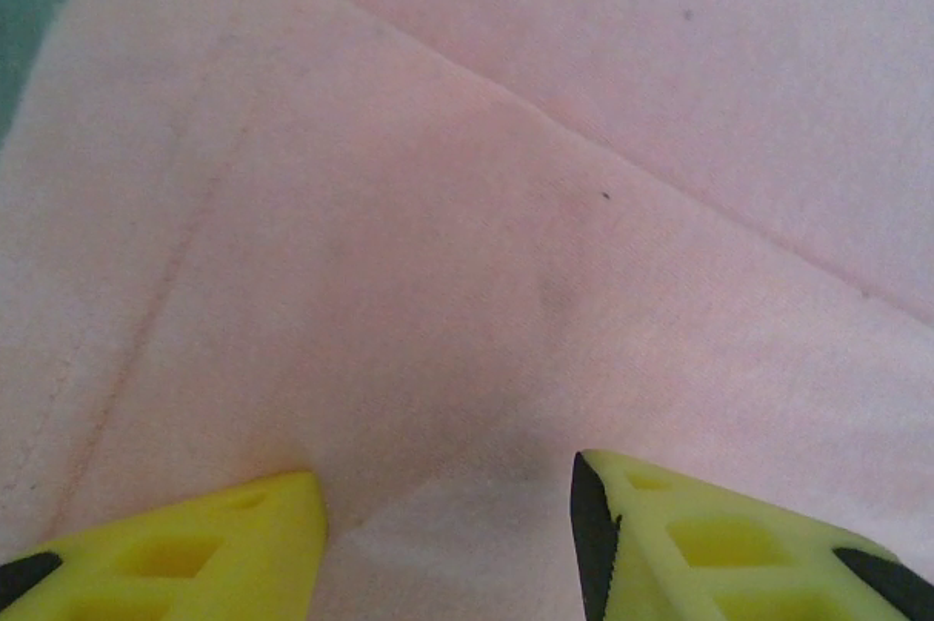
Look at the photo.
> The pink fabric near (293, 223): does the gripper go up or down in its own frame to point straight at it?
Up
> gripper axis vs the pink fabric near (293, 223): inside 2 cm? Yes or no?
No
